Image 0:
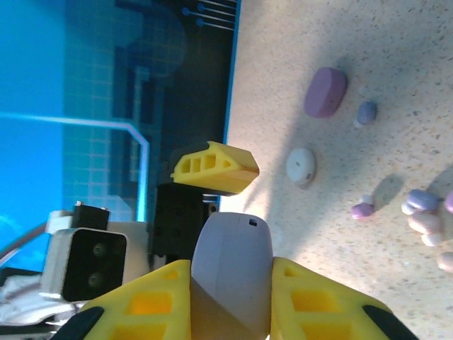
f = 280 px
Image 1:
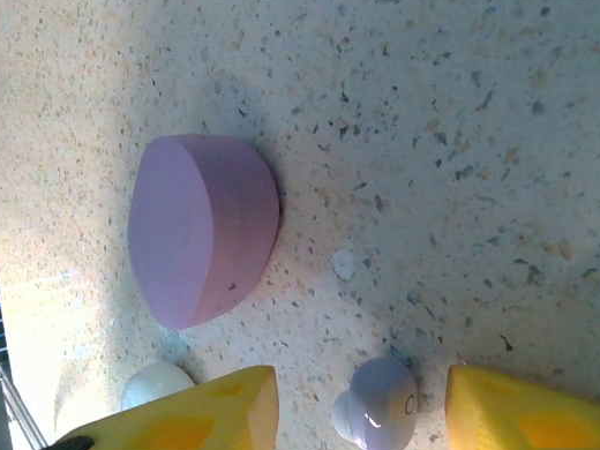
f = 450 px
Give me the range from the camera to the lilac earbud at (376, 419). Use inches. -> 3.7
